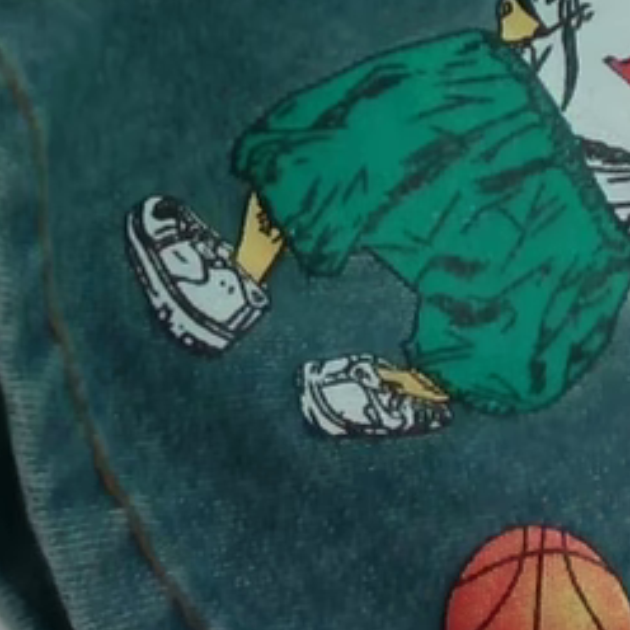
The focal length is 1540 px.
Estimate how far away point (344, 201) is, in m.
0.232
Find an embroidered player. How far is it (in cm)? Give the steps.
Location: (572, 143)
Endpoints: (429, 41), (586, 366)
Span in the image = sqrt((586 - 429)**2 + (366 - 41)**2) = 361 px
Physical span ~ 5.6 cm
Depth = focal length * physical span / span in the image = 1540 * 5.6 / 361 = 23.9 cm
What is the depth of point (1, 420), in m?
0.199
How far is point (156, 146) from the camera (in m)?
0.225
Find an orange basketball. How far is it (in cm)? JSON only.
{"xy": [537, 613], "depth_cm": 21.0}
